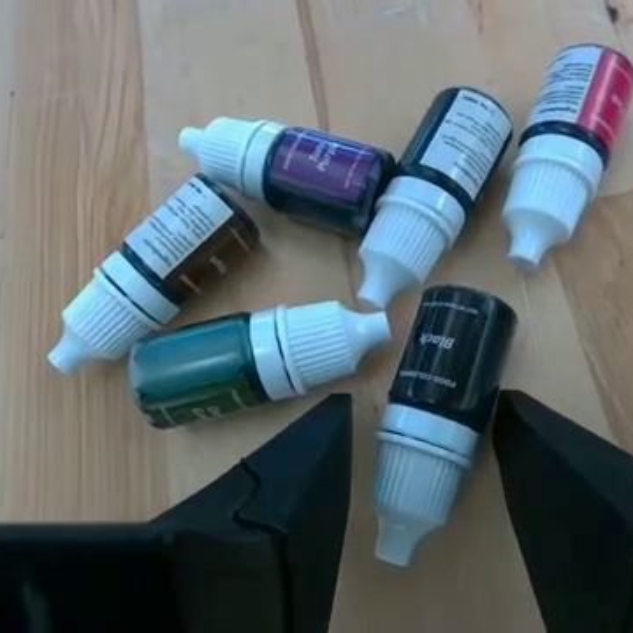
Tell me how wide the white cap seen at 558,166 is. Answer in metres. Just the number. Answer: 0.015
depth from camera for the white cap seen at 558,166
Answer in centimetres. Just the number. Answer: 10.8
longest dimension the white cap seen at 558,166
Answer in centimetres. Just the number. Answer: 2.6
